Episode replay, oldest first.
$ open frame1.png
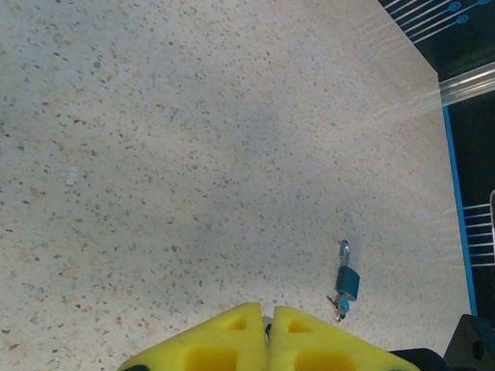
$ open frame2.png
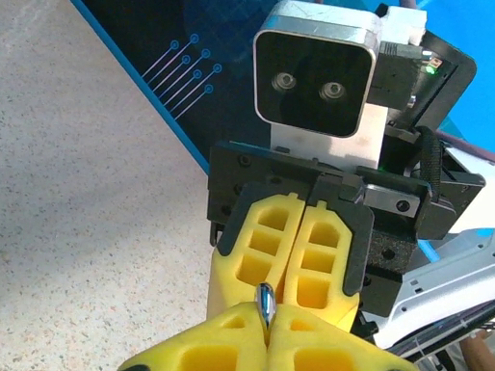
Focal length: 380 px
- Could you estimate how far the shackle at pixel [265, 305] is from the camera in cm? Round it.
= 9
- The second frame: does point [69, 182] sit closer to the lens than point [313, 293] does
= No.
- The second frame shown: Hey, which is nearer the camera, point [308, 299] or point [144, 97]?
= point [308, 299]
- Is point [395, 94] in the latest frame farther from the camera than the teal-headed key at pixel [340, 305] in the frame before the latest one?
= No.
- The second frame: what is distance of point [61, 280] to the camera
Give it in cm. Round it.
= 33
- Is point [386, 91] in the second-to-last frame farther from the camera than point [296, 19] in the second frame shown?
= Yes.
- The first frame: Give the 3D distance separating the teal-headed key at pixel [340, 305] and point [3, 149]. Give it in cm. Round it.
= 28
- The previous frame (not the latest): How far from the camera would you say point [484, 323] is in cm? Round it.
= 14
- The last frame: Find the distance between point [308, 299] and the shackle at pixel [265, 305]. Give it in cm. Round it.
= 4
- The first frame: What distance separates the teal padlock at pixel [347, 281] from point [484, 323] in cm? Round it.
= 21
